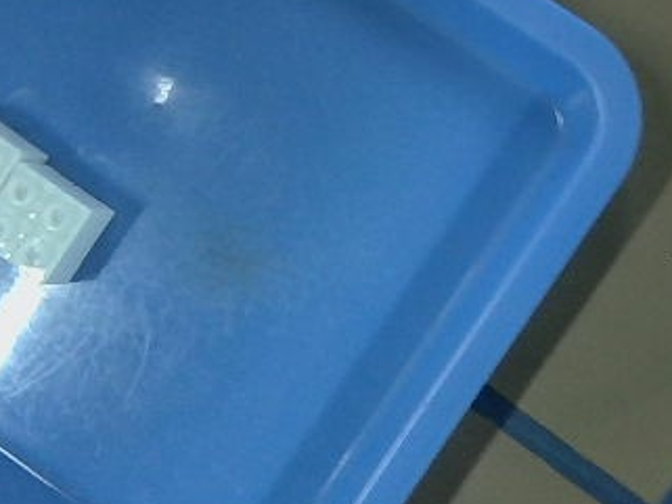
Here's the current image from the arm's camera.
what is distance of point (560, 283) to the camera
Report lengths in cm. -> 34.0cm
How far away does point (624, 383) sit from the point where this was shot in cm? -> 33.6cm
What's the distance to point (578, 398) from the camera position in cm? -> 34.0cm
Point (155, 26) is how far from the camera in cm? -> 36.9cm
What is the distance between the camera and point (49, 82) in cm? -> 37.9cm
